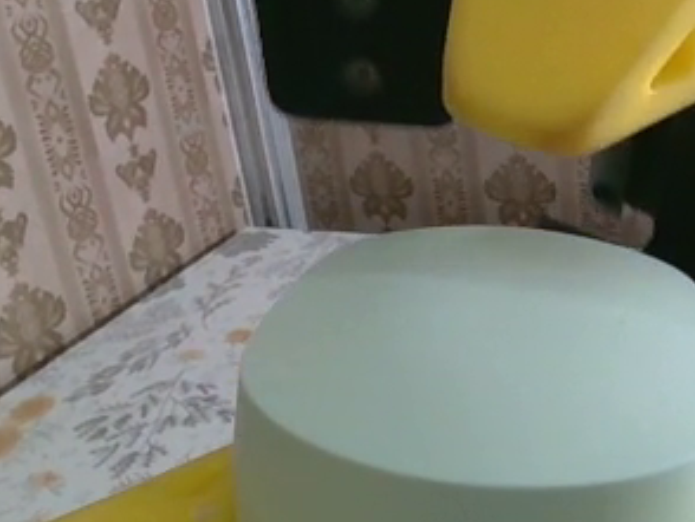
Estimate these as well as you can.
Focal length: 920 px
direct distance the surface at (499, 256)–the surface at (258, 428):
3.1 centimeters
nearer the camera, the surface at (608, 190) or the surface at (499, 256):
the surface at (499, 256)
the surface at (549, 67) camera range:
7.6 centimeters
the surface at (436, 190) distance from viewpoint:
85.5 centimeters
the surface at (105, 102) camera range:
76.5 centimeters
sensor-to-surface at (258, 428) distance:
6.7 centimeters
